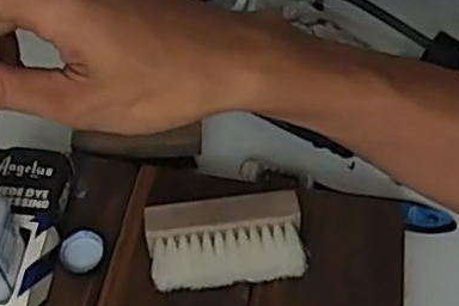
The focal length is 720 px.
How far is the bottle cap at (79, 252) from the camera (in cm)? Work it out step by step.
Edge pixels: (58, 252), (104, 252)
Real size across the view ≈ 2.9 cm
Size in pixels = 104 − 58 = 46 px
Depth = focal length × real size ÷ size in pixels = 720 × 2.9 ÷ 46 = 45.4 cm
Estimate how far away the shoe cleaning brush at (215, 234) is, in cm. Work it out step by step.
Edge pixels: (146, 246), (300, 228)
Real size across the view ≈ 9.4 cm
Size in pixels = √((300 − 146)² + (246 − 228)²) = 155 px
Depth = focal length × real size ÷ size in pixels = 720 × 9.4 ÷ 155 = 43.7 cm
